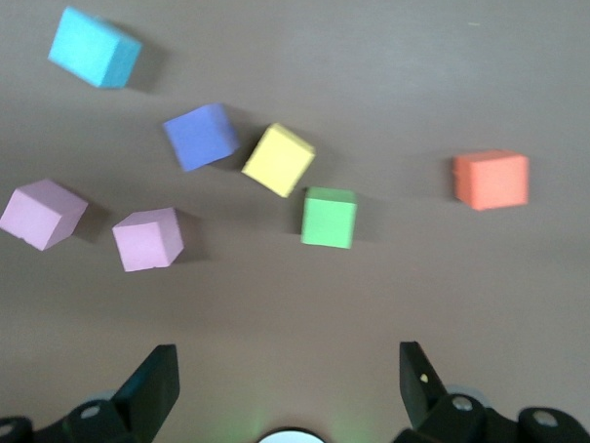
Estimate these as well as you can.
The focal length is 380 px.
How much space is there between your fingertips and the blue cube seen at <98, 53>, in millimeters? No need to be exact.
Answer:
410mm.
left shift needed to align gripper with the green cube seen at <330, 209>?
Answer:
No.
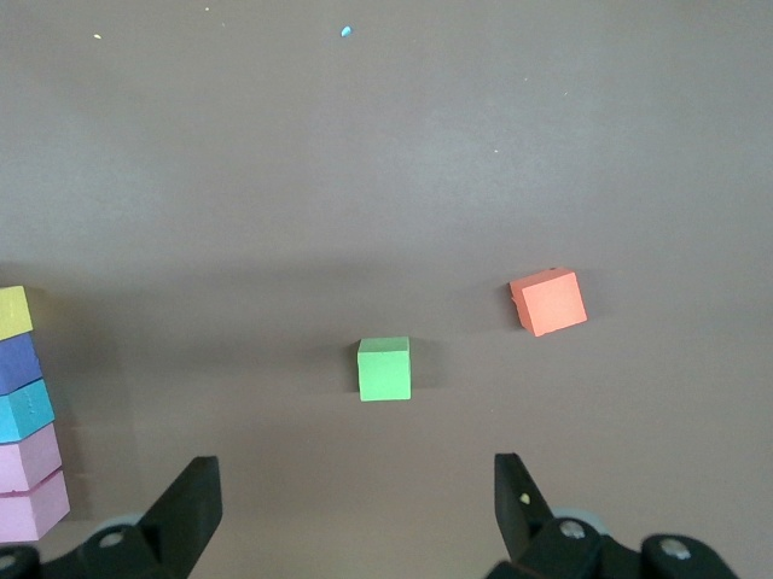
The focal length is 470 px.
How much space is there between your fingertips and the orange block seen at <546, 296>, in millimeters? No need to be exact.
Answer:
409mm.
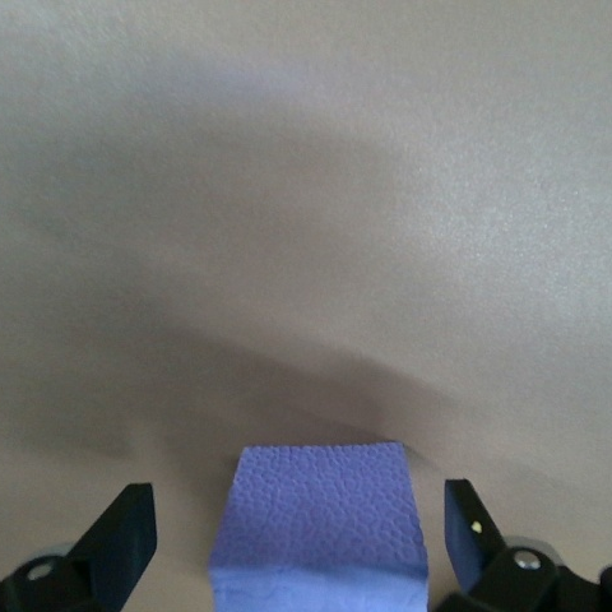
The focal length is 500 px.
How much space is there between your fingertips and the blue block seen at <320, 534>, in millimeters? No need to be exact.
Answer:
25mm.
